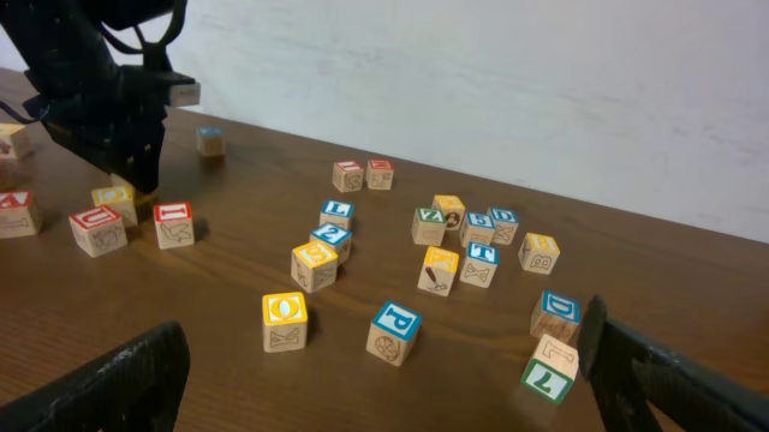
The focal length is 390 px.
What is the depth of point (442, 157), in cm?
61.4
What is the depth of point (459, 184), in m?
0.58
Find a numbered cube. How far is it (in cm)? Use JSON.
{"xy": [393, 329], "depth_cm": 27.8}
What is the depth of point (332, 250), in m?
0.35
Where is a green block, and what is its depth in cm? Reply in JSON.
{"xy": [543, 378], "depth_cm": 28.4}
